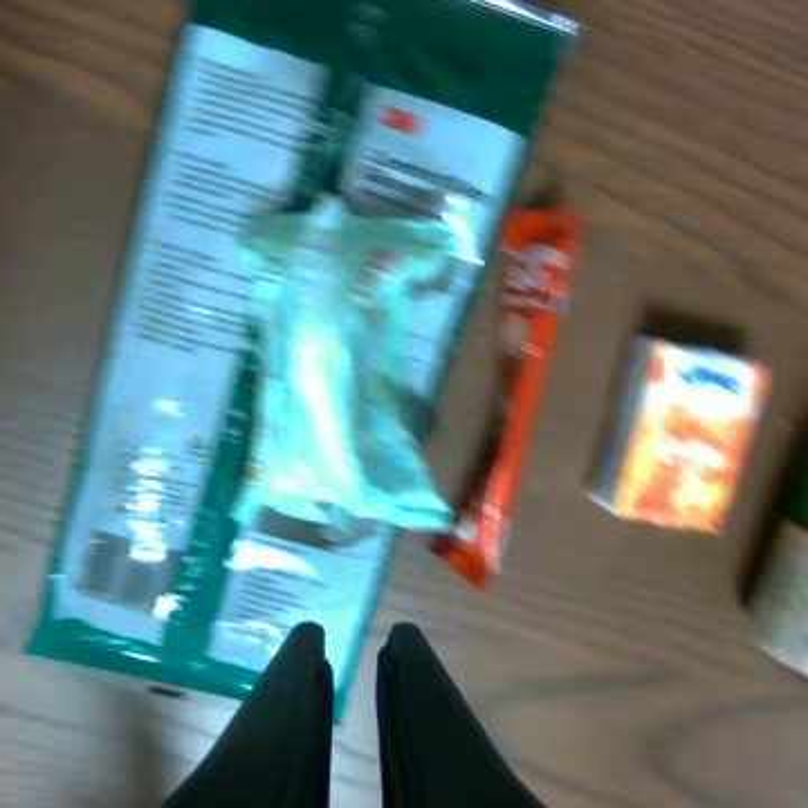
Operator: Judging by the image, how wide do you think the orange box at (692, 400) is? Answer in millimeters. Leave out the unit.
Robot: 55
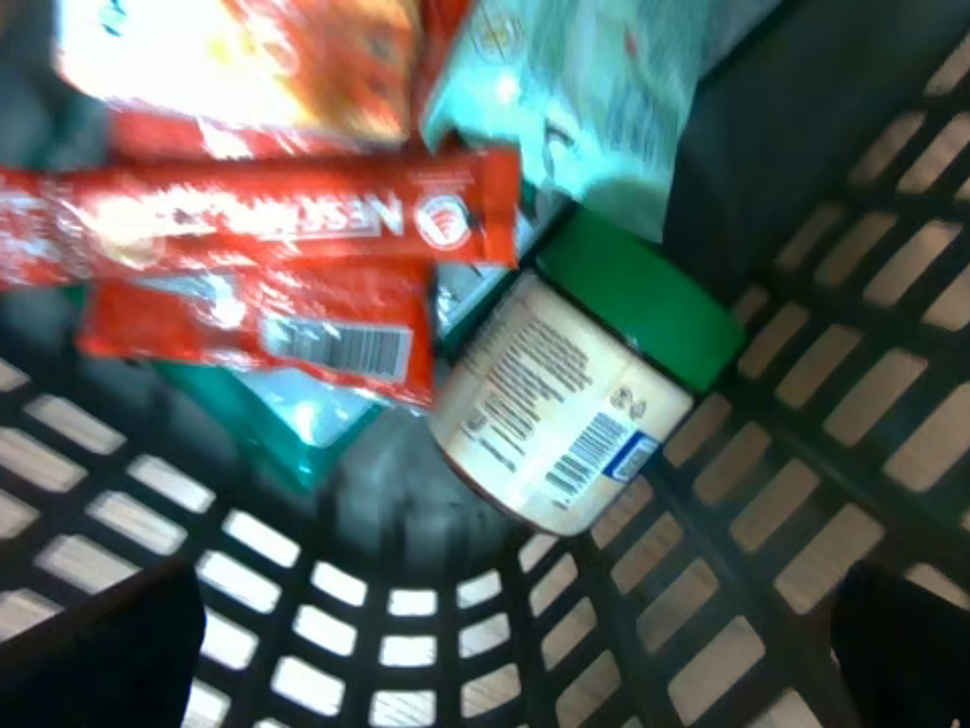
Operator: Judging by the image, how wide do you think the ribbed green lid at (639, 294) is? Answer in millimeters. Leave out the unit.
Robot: 25
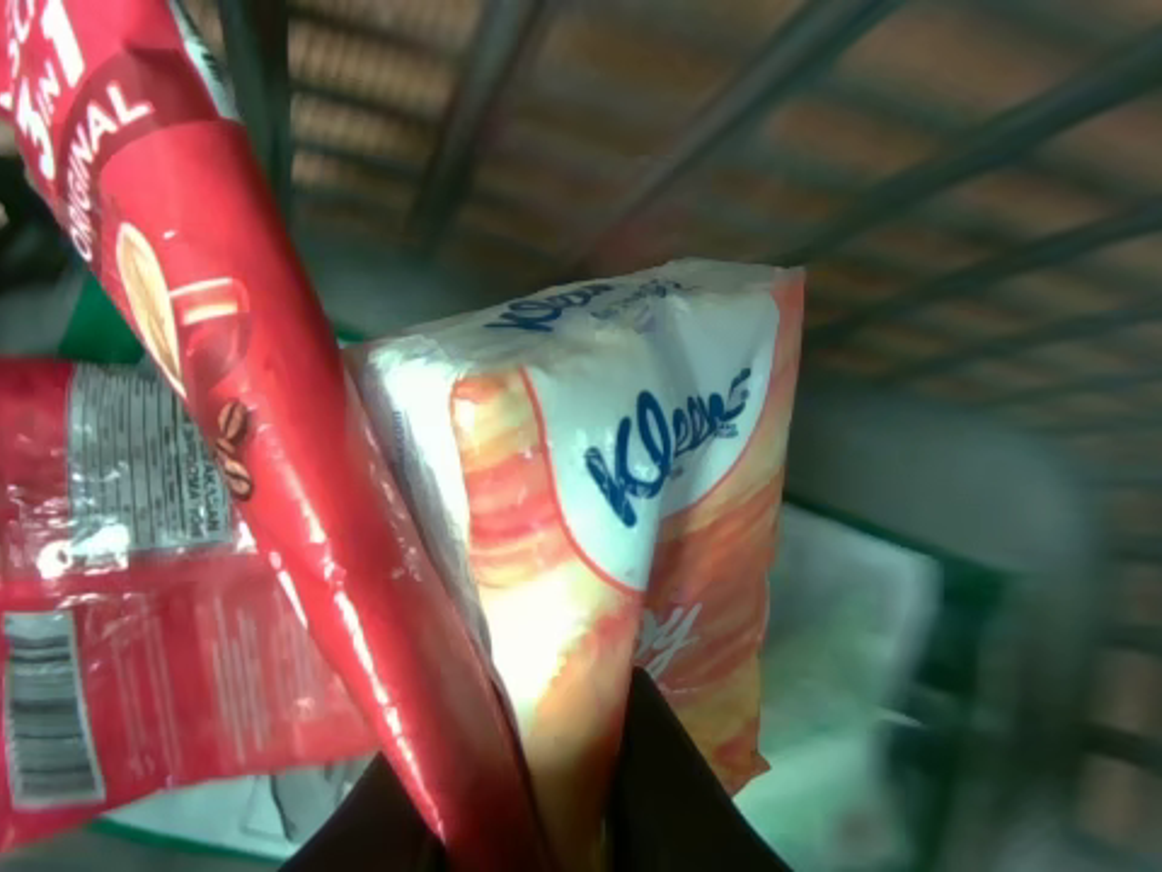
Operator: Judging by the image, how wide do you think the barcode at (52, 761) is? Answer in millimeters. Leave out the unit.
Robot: 17
